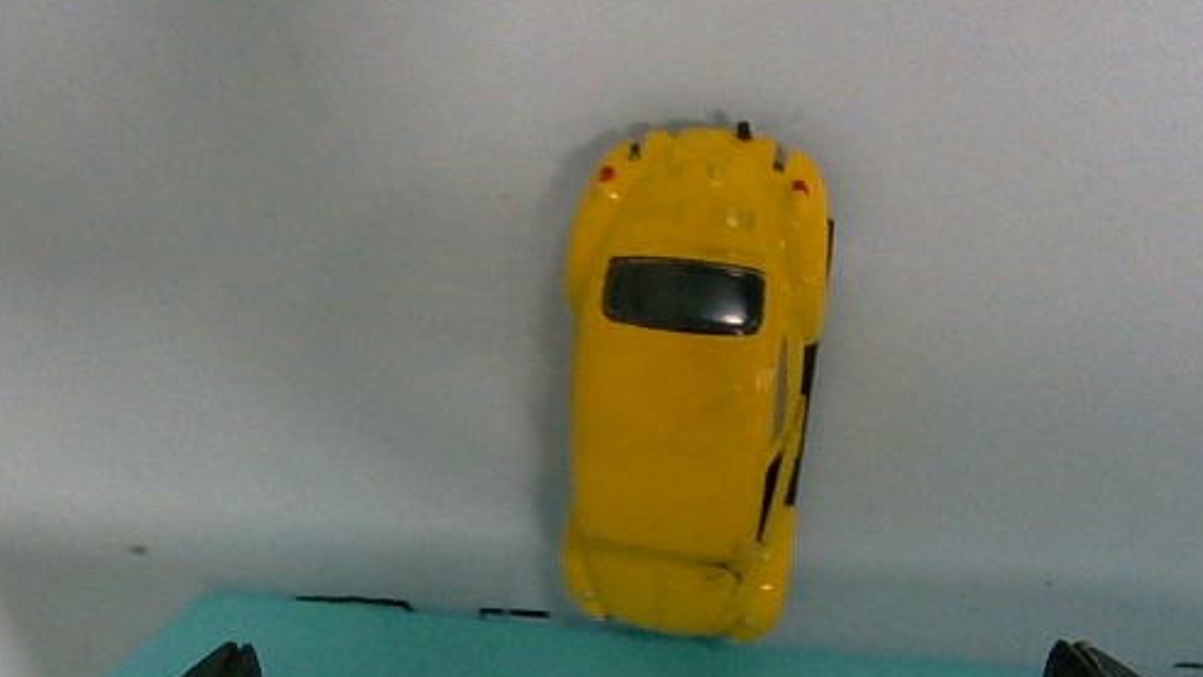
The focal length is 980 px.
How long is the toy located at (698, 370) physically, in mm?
It measures roughly 96 mm.
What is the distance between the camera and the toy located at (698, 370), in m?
Depth: 0.159 m.
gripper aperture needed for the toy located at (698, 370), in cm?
The toy located at (698, 370): about 4.3 cm.
